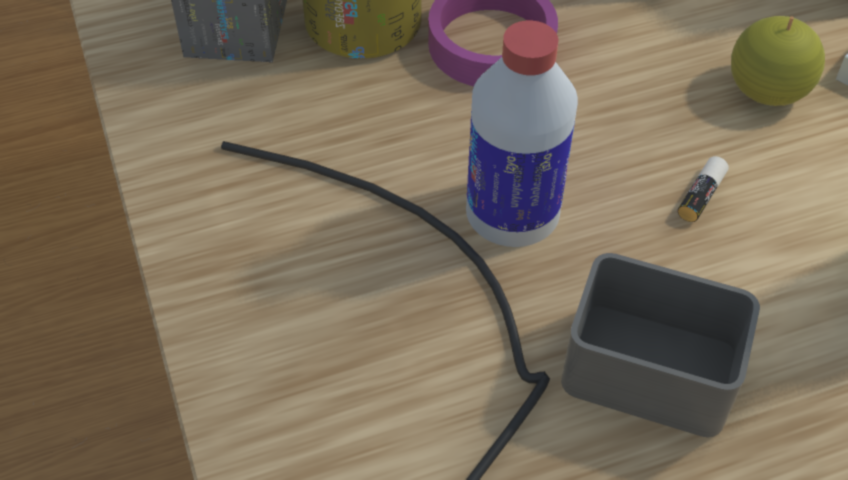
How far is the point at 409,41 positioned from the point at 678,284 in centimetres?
29.1

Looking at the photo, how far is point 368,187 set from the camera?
0.736 m

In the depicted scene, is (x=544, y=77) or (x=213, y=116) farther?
(x=213, y=116)

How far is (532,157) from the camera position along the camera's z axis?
647 mm

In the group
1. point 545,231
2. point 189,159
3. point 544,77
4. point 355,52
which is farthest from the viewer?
point 355,52

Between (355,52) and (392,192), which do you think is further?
(355,52)

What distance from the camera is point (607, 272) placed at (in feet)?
2.144

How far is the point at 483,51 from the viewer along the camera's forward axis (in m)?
0.823

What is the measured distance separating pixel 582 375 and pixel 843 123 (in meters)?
0.298

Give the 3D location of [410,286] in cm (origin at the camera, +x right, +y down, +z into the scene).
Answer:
(-0.8, 2.9, 69.3)

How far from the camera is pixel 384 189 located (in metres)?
0.734

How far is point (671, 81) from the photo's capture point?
2.641 ft

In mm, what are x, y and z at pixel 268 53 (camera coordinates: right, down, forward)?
(-111, -133, 807)

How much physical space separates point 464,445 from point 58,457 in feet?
2.760

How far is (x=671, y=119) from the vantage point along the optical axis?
2.565ft

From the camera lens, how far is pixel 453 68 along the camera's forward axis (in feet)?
2.616

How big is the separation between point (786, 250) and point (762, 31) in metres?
0.154
